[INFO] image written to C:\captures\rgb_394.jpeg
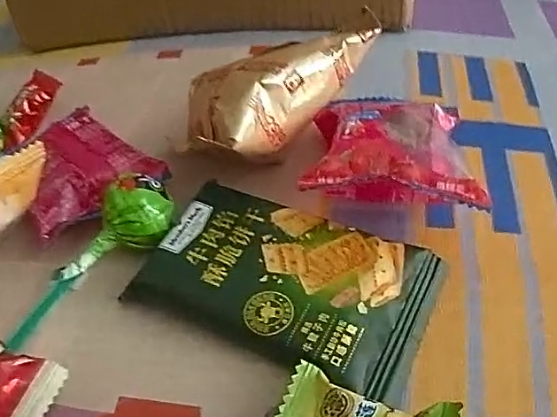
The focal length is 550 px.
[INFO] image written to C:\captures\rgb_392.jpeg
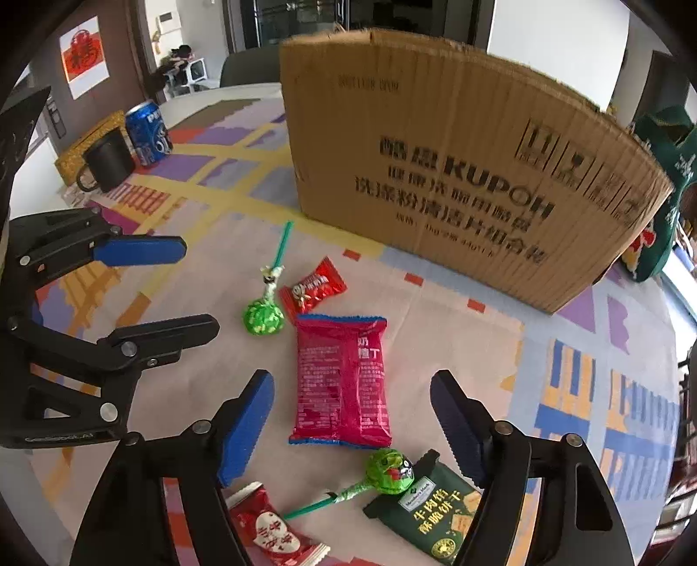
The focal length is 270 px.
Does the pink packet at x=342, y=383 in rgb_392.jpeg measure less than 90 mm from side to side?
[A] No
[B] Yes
[B]
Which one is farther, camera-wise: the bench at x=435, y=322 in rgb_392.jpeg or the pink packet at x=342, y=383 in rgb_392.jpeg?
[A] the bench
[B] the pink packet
[A]
